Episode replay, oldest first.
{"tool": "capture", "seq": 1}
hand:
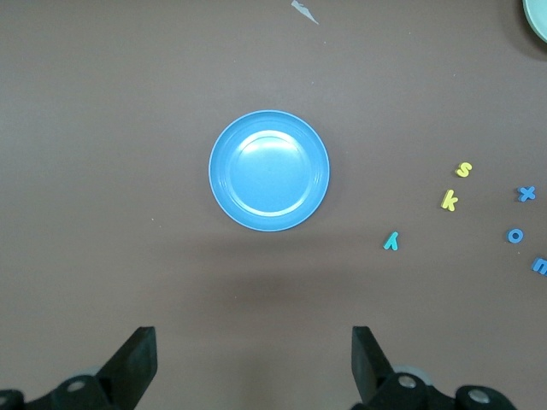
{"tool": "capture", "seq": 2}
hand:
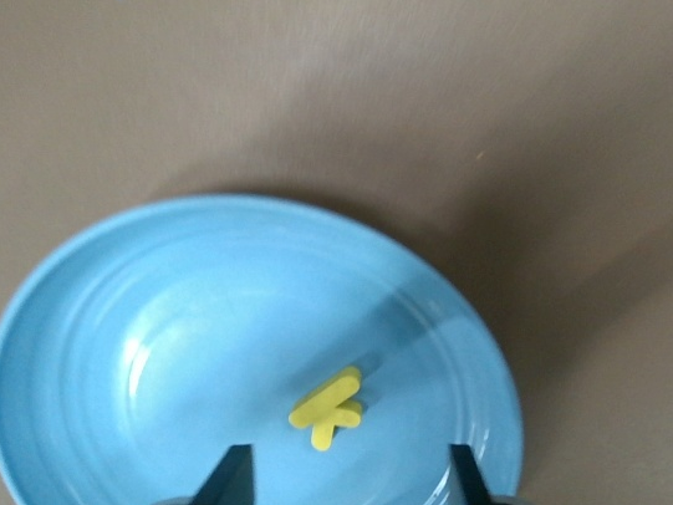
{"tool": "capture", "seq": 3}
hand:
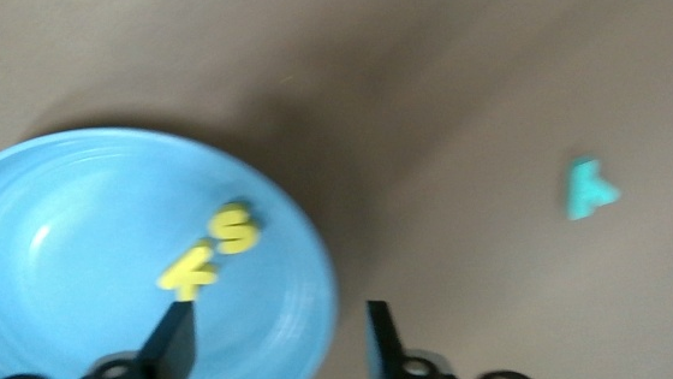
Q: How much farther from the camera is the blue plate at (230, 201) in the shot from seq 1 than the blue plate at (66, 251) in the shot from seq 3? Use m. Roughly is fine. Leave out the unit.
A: 0.33
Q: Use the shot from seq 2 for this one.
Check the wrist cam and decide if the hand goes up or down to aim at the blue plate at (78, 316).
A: up
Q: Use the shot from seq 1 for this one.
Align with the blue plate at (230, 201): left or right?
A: left
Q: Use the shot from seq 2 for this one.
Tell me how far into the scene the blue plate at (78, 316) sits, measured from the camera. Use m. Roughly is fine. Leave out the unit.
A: 0.18
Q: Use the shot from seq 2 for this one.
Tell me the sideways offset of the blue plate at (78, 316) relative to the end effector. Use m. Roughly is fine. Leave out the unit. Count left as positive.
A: 0.10
